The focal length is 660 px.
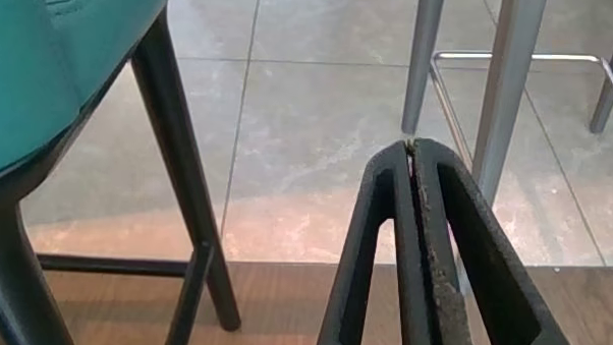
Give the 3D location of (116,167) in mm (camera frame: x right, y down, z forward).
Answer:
(-325, -8, 1164)

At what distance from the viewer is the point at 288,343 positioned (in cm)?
89.1

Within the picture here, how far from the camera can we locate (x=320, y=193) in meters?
1.127

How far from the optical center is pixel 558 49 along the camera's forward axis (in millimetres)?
1540

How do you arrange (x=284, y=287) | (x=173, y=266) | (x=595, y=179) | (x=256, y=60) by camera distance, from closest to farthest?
(x=173, y=266), (x=284, y=287), (x=595, y=179), (x=256, y=60)

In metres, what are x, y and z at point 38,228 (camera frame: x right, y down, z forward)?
(-0.409, 0.087, 1.042)

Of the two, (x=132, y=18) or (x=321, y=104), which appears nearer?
(x=132, y=18)

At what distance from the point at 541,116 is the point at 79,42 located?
116.6cm

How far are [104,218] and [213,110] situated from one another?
338mm

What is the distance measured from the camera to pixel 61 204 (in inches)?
42.91

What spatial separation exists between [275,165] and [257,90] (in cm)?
25.2

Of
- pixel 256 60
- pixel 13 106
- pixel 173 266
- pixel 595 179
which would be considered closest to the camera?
pixel 13 106

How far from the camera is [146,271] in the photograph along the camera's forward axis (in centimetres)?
81.5

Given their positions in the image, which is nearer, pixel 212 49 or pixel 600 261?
pixel 600 261

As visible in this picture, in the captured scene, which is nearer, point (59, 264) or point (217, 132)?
point (59, 264)

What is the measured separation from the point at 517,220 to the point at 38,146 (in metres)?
0.915

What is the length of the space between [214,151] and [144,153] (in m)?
0.123

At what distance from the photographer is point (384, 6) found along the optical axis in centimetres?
169.1

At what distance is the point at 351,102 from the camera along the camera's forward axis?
4.433 ft

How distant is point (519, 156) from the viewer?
122.2cm

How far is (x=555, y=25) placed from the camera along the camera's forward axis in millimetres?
1642

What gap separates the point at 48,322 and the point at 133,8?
0.622 feet

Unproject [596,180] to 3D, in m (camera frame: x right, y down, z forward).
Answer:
(0.531, 0.016, 1.168)
